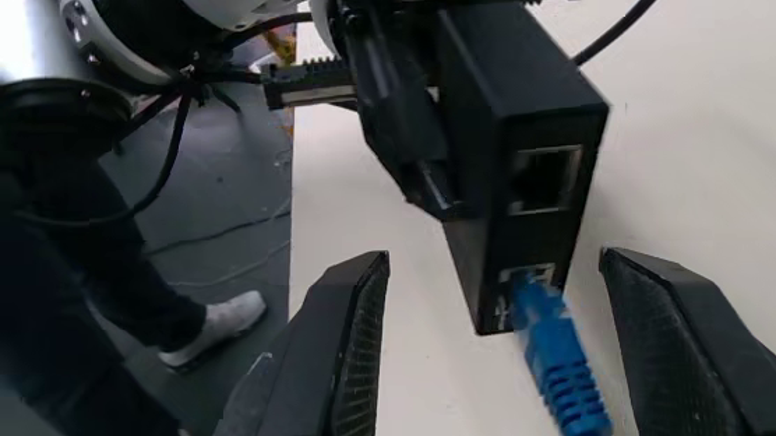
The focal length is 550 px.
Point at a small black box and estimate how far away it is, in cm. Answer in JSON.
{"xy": [525, 119], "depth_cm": 9.6}
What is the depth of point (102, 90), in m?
0.24
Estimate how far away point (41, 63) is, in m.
0.23
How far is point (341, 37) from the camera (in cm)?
16.3
